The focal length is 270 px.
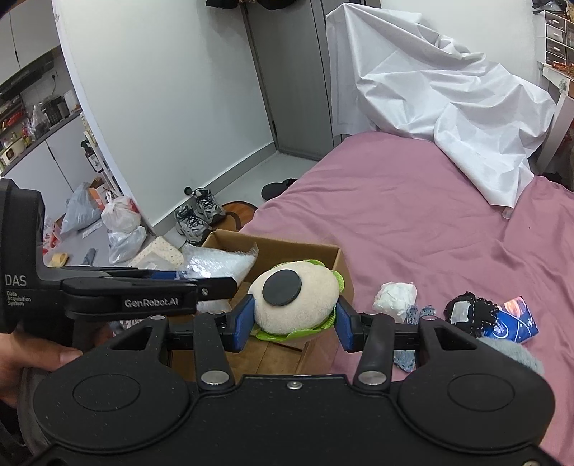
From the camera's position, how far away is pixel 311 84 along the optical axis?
1.203m

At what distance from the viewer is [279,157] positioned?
1.628 m

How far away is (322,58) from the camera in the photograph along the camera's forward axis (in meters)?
1.053

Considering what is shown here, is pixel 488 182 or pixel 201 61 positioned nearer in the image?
pixel 488 182

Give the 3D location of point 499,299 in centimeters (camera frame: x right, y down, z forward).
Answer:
(24.6, 7.6, 24.5)

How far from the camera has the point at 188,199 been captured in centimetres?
133.0

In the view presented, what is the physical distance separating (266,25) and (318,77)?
432 mm

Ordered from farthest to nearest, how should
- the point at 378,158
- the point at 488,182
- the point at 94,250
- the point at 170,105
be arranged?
the point at 94,250
the point at 170,105
the point at 378,158
the point at 488,182

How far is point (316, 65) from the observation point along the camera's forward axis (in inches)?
43.47

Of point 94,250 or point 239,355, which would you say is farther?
point 94,250

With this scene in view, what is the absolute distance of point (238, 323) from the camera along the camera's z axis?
0.104 metres

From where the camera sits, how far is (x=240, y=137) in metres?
1.458

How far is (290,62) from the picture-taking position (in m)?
1.181

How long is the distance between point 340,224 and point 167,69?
116.4 cm

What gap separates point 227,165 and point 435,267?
1373 mm

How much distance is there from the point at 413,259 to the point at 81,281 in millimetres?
343

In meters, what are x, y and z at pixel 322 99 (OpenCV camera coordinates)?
(0.142, -0.689, 1.223)

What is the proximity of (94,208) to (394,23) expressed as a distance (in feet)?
6.538

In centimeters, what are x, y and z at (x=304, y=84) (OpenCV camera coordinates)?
(5.2, -78.5, 123.2)

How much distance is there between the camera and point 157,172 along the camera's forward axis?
3.824 feet

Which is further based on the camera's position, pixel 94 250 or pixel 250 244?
pixel 94 250

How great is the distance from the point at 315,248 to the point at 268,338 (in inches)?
5.18

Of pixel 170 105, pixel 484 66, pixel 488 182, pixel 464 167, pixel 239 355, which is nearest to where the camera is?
pixel 239 355
